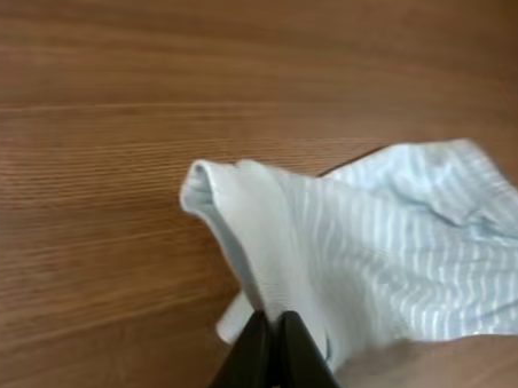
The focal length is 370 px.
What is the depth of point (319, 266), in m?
0.232
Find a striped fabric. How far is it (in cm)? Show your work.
Position in the image: (401, 247)
Edges: (389, 147), (403, 338)
Size in pixels = sqrt((403 - 389)**2 + (338 - 147)**2) = 192 px
True size ~ 14.0 cm
Depth = focal length * true size / size in pixels = 370 * 14.0 / 192 = 27.0 cm
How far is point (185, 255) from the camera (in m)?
0.201
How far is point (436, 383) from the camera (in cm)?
27.6
